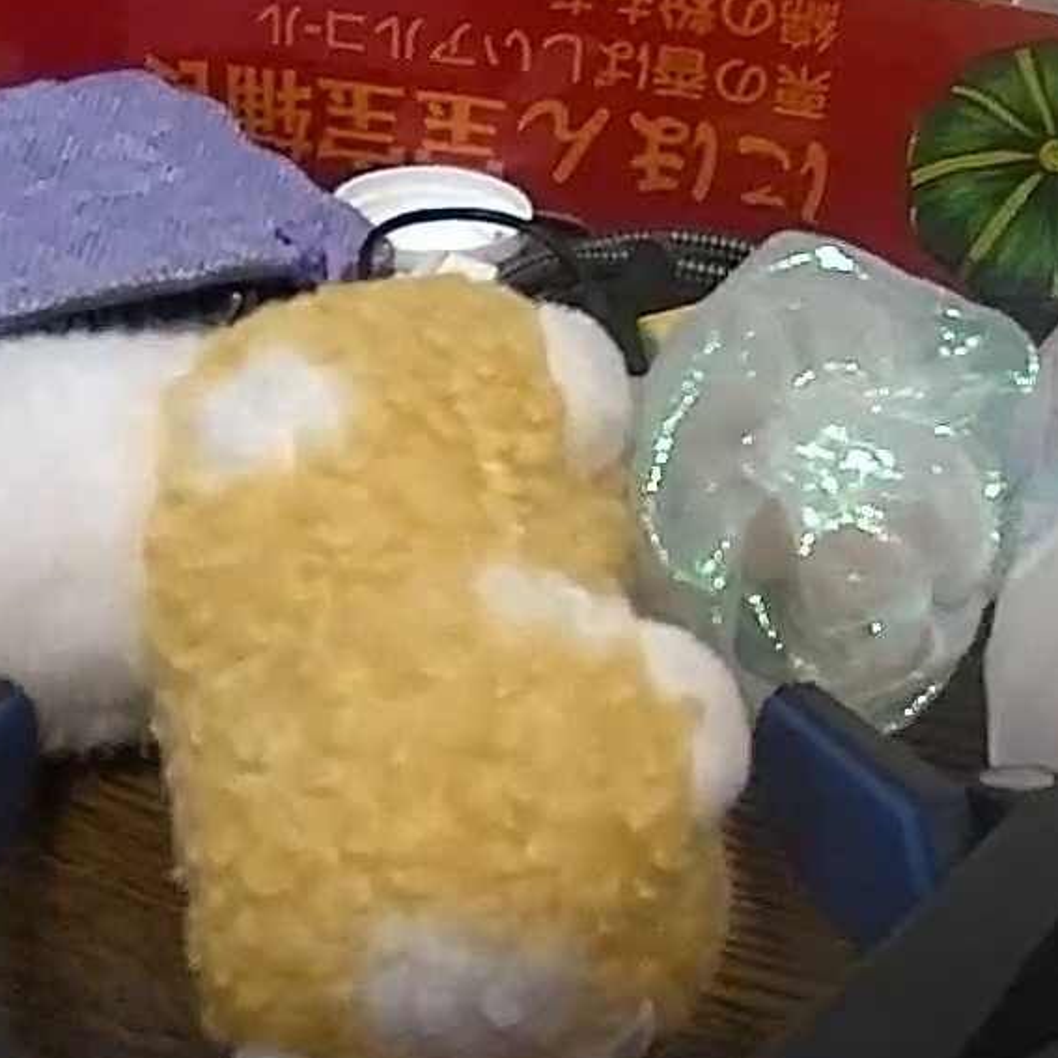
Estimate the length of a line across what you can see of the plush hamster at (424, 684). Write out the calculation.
Actual size: about 5.9 cm
Edges: (155, 712), (711, 655)
Size in the image = sqrt((711 - 155)^2 + (712 - 655)^2) = 559 px
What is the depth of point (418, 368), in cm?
16.4
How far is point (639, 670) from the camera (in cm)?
13.3
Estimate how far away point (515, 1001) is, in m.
0.12
